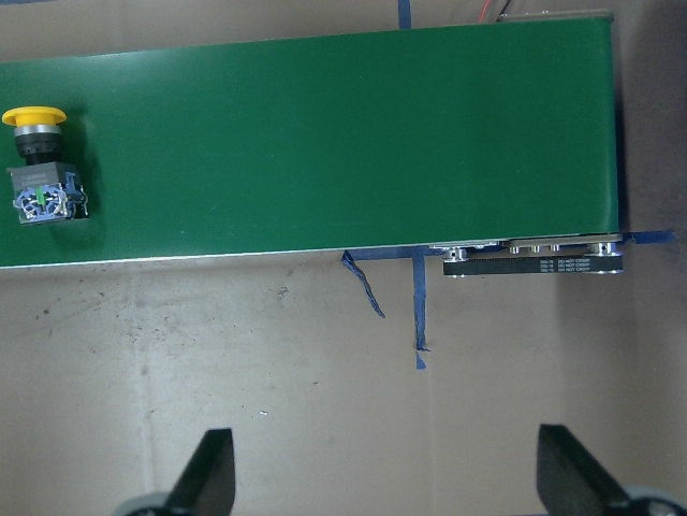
the yellow-capped button along-axis offset from fingertips:
19.9 cm.
side shift to align with the yellow-capped button:
22.9 cm left.
hand-cam up/down offset from the gripper's centerline to the yellow-capped button:
13.5 cm up.
